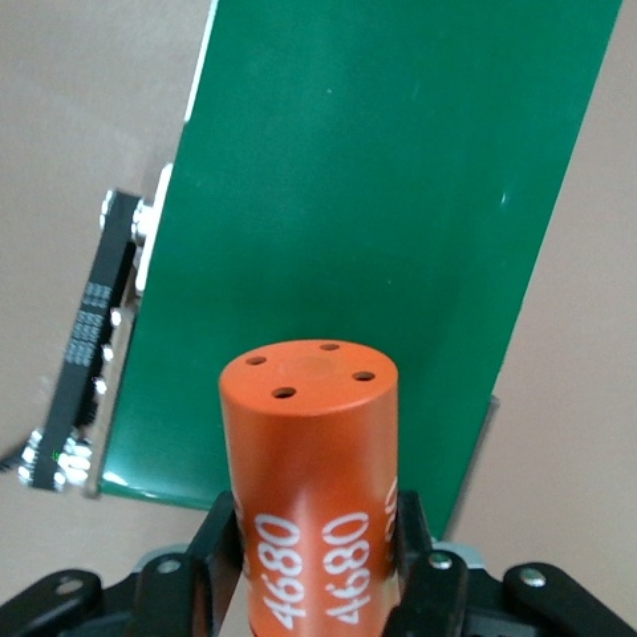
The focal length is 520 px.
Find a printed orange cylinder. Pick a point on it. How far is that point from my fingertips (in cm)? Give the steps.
Where the fingertips would meet: at (319, 518), depth ~ 16.4 cm
Printed orange cylinder: at (311, 405), depth ~ 11.6 cm
Ahead = object depth - fingertip depth = 11.6 - 16.4 = -4.8 cm
Right of the fingertips ~ 0.1 cm
Down from the fingertips ~ -4.4 cm
Distance = sqrt(ahead**2 + right**2 + down**2) = sqrt((-4.8)**2 + 0.1**2 + (-4.4)**2) = 6.5 cm
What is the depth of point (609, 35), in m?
0.202
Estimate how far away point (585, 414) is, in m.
0.319
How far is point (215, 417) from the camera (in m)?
0.206
